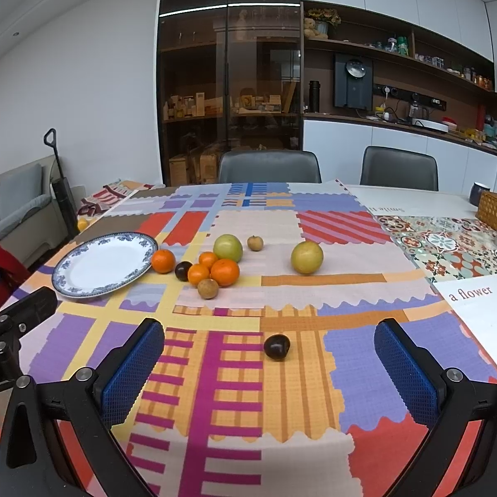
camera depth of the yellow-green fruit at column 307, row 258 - 0.366 m
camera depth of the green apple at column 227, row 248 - 0.391 m
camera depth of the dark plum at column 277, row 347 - 0.241 m
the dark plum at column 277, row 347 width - 0.027 m
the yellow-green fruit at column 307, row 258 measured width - 0.048 m
